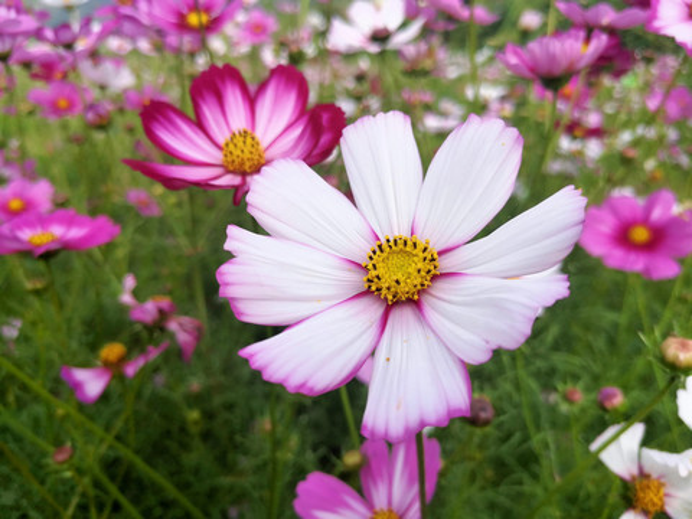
What's the physical length of the white petal at (486, 310)?
Answer:
About 2.7 centimeters
I'm curious how wide the white petal at (486, 310) is.
Answer:
About 1.6 centimeters
The flower disc florets at (401, 268) width?
Answer:
About 1.5 centimeters
Which is closest to the camera between the dark pink flower at (240, 129) and the petal with pink edge at (320, 346)?
Answer:
The petal with pink edge
How long is the dark pink flower at (240, 129) please?
Answer:
About 6.1 centimeters
